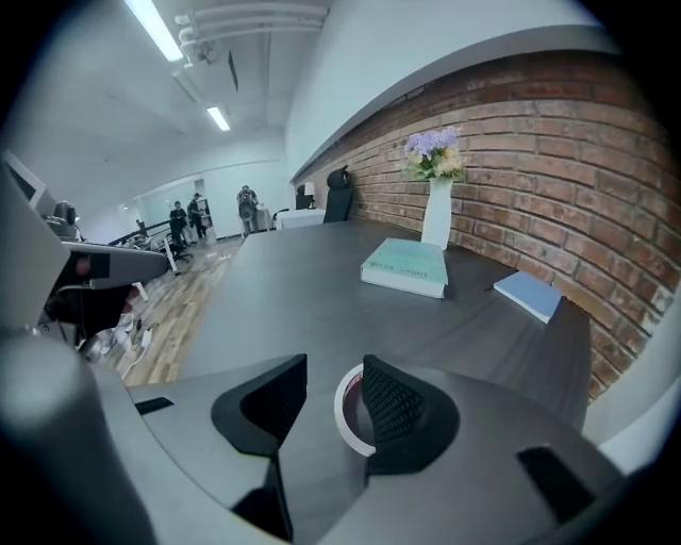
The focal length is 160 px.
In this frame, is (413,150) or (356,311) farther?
(413,150)

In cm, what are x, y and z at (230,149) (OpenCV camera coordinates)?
(-278.8, -331.5, 302.8)

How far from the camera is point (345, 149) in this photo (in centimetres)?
112.6

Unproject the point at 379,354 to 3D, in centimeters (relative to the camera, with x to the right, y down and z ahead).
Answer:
(4.9, 9.2, 17.6)

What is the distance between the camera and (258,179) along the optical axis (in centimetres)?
363.4

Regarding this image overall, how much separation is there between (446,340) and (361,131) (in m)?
1.282

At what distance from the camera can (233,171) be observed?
3.327 metres

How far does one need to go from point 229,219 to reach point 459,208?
498.9 centimetres

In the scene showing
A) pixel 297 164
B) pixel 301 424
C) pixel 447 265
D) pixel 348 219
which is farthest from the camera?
pixel 297 164

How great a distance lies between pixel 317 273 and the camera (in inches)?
14.77

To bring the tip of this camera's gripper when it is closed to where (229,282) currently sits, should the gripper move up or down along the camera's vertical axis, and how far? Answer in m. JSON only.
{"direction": "up", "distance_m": 0.040}

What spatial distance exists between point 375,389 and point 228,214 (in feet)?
16.688

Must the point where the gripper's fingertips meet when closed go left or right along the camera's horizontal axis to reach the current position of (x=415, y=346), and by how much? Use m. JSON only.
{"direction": "right", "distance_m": 0.105}

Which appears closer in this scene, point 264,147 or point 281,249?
point 281,249

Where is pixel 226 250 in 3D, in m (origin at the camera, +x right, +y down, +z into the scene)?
(-2.473, -0.588, 3.106)

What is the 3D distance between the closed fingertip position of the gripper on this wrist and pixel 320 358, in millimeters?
83

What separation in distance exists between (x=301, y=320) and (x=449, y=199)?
0.542 metres

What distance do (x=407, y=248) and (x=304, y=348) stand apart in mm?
352

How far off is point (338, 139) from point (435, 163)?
118.5cm

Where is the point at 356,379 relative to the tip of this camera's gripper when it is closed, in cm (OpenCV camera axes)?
(2.6, 4.9, 3.7)

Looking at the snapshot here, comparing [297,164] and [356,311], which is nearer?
[356,311]

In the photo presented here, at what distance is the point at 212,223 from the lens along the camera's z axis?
371.9 cm

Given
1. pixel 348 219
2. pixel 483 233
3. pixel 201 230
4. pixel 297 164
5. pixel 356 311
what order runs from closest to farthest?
1. pixel 356 311
2. pixel 483 233
3. pixel 348 219
4. pixel 297 164
5. pixel 201 230

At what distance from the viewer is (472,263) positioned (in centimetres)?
38.3

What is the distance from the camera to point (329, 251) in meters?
0.501

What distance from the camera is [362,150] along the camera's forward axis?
92.9 cm

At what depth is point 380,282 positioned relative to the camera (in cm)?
31.0
